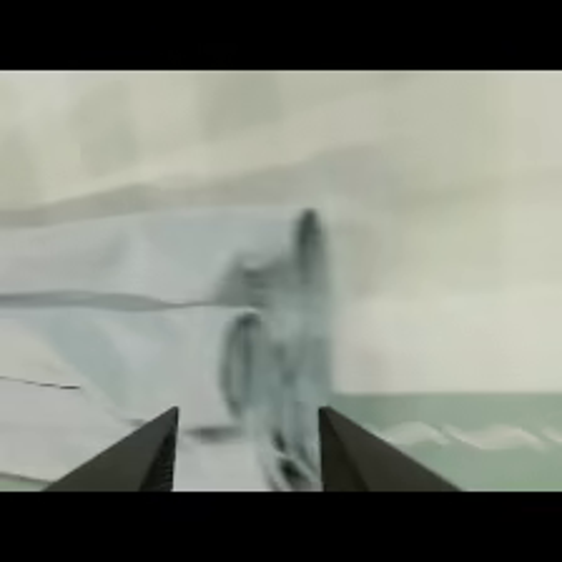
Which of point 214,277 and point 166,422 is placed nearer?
point 166,422

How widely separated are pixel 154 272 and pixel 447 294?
0.148 metres

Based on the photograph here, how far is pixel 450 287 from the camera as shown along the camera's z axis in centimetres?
22.7

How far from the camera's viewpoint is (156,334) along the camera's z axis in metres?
0.314

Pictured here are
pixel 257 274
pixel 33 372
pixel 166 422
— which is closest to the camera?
pixel 166 422

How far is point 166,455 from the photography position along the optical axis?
0.566 ft

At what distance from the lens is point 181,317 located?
301 mm

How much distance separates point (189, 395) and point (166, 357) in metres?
0.024

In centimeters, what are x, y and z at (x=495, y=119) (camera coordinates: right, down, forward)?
(8.8, -6.8, 20.3)

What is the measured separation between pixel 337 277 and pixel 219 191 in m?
0.068

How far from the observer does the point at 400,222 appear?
23.0 cm

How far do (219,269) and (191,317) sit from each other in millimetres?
33

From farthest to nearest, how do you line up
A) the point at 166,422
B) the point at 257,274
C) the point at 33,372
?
1. the point at 33,372
2. the point at 257,274
3. the point at 166,422

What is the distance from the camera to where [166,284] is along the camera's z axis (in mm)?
300

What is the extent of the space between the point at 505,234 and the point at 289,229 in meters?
0.088

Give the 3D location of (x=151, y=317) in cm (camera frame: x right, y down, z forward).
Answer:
(-5.0, 0.3, 31.2)

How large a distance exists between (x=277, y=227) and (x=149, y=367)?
11.9 centimetres

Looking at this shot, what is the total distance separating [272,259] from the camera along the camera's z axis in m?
0.263

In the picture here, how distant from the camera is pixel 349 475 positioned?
0.159 metres

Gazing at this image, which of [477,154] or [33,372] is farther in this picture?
[33,372]

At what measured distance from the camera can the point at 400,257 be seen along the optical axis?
23.4cm

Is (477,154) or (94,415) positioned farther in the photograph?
(94,415)

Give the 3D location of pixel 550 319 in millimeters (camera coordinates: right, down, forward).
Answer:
(113, 3, 212)
